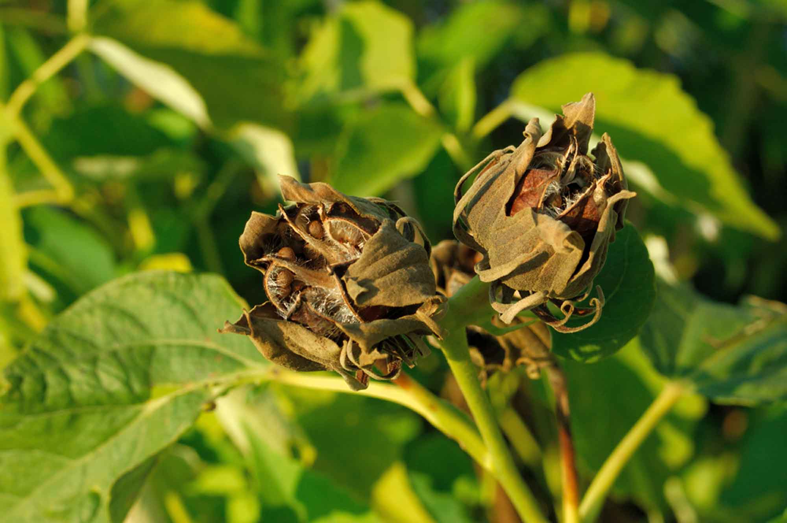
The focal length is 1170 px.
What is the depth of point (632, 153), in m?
0.252
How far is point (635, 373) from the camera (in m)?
0.253
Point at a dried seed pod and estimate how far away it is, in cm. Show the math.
Position in the image: (545, 218)
Endpoints: (507, 322), (585, 95)
Size in pixels = √((585 - 507)² + (322 - 95)²) = 240 px
Physical size ≈ 3.1 cm
Depth = focal length × physical size / size in pixels = 1170 × 3.1 / 240 = 15.1 cm
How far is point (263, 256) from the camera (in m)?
0.155
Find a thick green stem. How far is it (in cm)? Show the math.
Position in the image: (405, 398)
Endpoints: (274, 367), (490, 457)
Size in pixels = √((490 - 274)² + (457 - 367)²) = 234 px
Physical size ≈ 3.5 cm
Depth = focal length × physical size / size in pixels = 1170 × 3.5 / 234 = 17.5 cm
